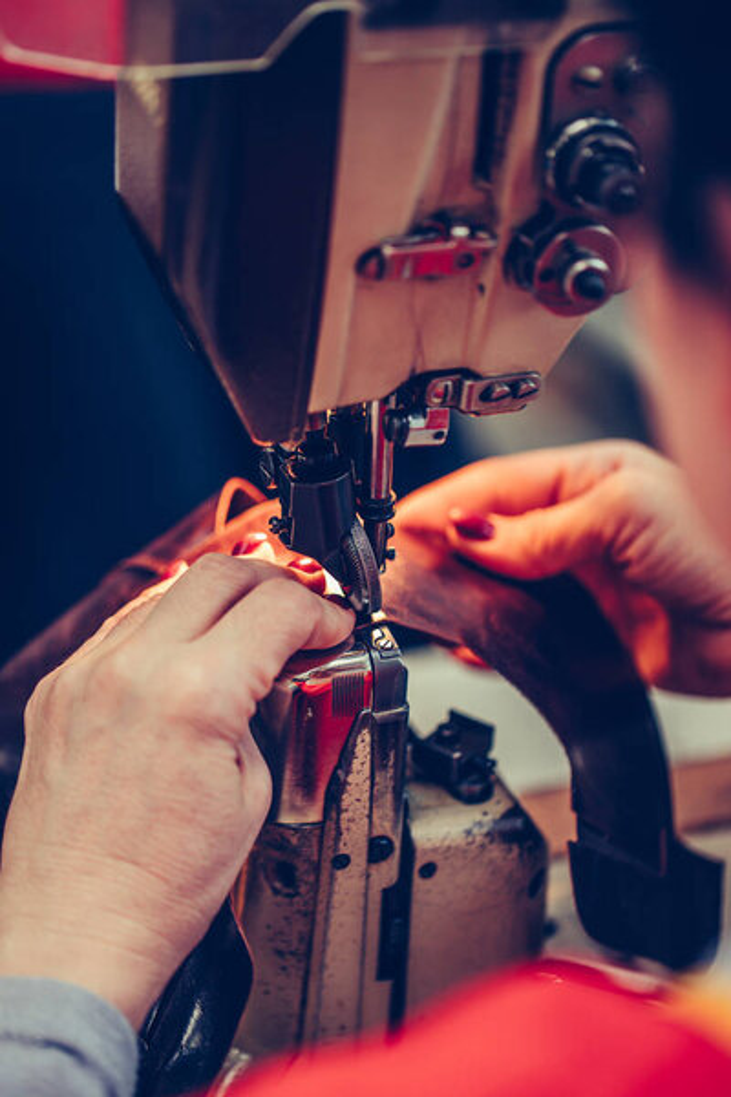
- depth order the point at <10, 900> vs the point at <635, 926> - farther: The point at <635, 926>.
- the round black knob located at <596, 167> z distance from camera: 16.3 in.
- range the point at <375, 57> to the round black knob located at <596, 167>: 2.8 in.
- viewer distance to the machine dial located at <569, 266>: 16.9 in.
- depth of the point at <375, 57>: 15.6 in.
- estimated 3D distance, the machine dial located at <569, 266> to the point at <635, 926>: 10.5 in.
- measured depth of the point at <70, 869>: 16.4 in.
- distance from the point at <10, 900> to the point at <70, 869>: 0.8 in.
